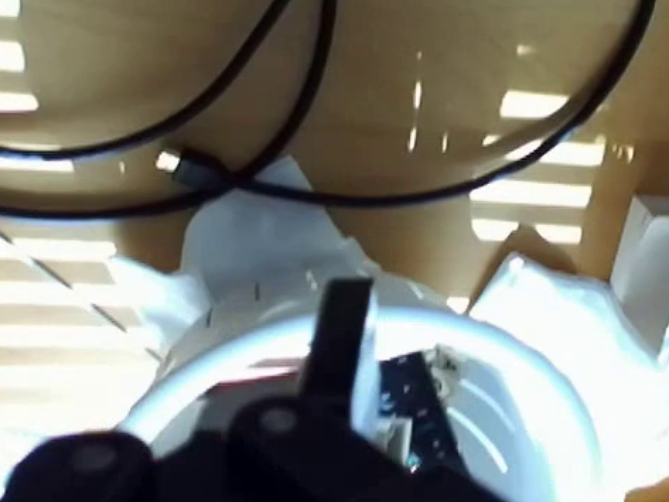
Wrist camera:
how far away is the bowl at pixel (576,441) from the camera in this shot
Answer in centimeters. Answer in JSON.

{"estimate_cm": 52.3}

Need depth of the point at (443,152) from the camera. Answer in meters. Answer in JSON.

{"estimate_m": 0.609}

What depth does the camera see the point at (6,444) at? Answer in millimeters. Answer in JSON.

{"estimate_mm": 651}

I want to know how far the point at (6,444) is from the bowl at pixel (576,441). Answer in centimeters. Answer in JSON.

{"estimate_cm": 33.9}

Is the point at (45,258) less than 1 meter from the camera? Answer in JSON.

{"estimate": true}

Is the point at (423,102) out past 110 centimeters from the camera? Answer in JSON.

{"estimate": false}

